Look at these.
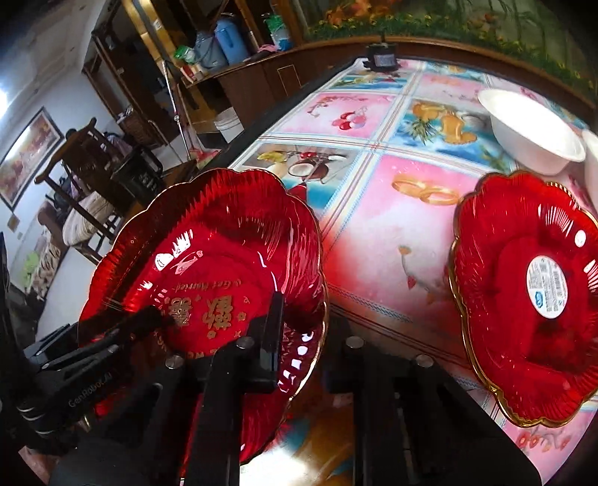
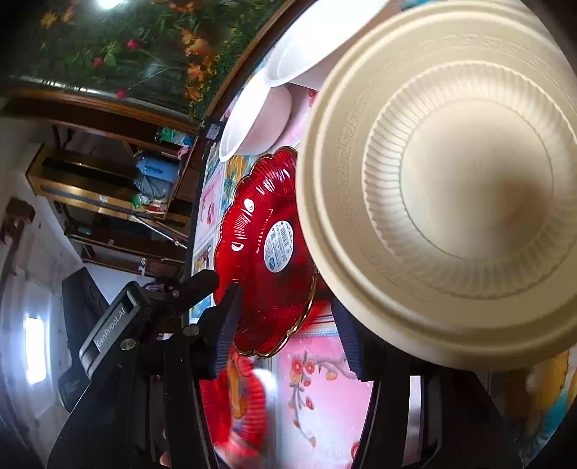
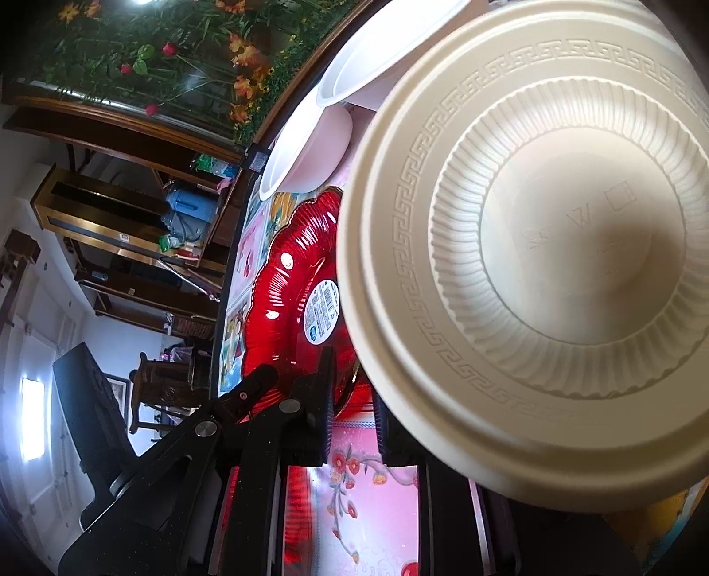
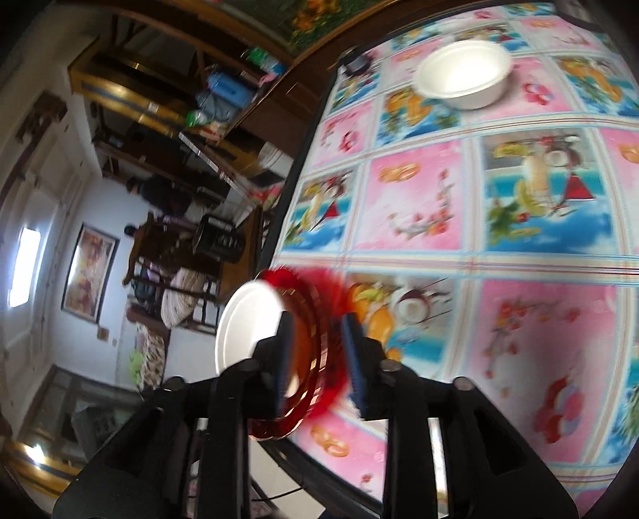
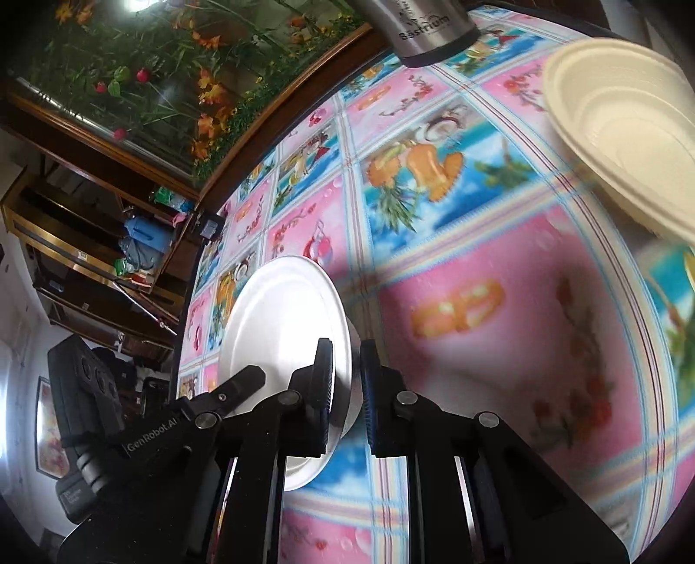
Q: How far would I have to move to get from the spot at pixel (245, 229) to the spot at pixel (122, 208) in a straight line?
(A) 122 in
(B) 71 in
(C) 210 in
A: B
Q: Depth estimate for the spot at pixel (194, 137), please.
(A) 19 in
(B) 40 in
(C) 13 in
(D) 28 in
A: B
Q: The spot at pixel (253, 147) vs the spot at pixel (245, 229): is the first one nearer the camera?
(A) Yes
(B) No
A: B
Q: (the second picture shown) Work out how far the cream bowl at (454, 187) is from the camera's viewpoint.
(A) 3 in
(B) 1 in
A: A
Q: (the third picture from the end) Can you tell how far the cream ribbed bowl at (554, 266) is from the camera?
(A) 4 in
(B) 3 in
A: B
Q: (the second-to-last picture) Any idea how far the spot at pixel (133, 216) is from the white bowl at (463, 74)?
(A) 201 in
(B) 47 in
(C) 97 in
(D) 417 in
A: A
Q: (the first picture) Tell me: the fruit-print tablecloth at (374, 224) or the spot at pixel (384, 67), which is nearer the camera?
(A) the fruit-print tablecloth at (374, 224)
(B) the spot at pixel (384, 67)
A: A
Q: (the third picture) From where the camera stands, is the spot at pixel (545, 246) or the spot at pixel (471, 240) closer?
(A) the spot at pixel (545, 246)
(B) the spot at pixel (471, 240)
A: A
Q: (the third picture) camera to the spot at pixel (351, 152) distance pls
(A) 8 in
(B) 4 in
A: A
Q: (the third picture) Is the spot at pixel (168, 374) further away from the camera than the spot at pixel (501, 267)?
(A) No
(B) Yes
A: B
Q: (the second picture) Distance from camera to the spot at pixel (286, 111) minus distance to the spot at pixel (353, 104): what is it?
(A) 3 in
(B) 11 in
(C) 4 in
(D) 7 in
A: C
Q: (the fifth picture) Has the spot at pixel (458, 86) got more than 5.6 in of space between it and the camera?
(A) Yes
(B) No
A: A
